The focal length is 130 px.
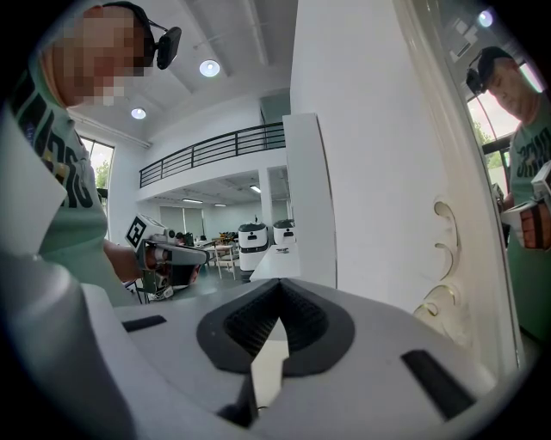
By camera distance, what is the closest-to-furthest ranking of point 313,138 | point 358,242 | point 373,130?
point 373,130, point 358,242, point 313,138

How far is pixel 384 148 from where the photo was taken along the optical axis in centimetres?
26.7

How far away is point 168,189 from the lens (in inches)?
137.63

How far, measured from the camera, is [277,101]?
11.796 feet

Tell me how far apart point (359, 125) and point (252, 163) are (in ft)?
10.096

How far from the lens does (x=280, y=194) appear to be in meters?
5.936

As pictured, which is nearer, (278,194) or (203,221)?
(278,194)

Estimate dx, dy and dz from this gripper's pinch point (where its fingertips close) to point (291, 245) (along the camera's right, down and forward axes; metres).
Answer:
(0.184, 0.320, 1.605)

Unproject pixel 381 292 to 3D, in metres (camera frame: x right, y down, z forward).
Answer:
(0.341, 0.248, 0.326)

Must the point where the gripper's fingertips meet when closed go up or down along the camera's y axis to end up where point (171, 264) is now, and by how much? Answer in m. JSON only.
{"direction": "down", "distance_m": 0.039}

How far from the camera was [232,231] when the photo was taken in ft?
22.974

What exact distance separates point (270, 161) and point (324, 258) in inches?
110.84

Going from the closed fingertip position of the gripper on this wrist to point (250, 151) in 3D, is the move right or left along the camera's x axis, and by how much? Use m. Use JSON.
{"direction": "left", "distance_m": 0.728}

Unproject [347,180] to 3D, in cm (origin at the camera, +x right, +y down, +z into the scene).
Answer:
(31.8, -17.3, 54.7)

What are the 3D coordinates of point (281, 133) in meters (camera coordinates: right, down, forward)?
(0.101, -2.286, 3.177)

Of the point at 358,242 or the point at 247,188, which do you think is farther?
the point at 247,188

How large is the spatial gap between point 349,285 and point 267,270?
0.620 meters

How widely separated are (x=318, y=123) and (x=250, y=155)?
2688 mm

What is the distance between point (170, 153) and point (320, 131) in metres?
5.348

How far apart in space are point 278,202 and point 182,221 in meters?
5.417

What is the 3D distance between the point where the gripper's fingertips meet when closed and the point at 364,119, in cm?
50.4

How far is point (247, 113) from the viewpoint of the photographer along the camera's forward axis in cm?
338.8

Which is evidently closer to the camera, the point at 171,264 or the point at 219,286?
the point at 171,264

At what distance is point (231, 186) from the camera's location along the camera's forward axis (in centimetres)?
418.0

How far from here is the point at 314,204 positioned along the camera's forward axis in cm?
81.1

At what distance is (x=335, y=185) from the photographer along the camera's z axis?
0.719 metres

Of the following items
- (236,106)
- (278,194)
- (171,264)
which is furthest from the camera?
(278,194)
